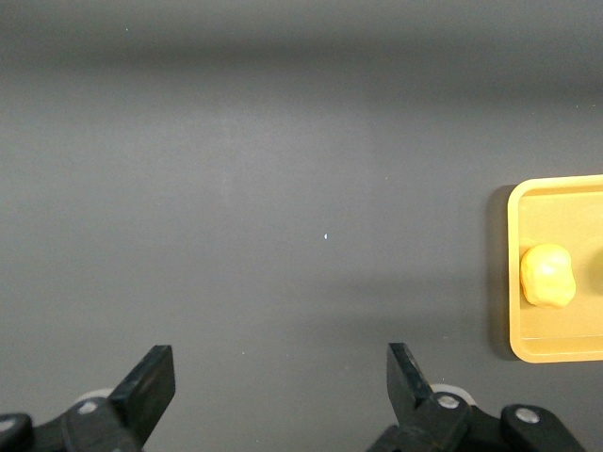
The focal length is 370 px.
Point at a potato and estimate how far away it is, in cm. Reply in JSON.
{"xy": [546, 274], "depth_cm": 48.6}
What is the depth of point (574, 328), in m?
0.542
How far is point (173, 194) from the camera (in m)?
0.546
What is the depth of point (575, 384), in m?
0.552
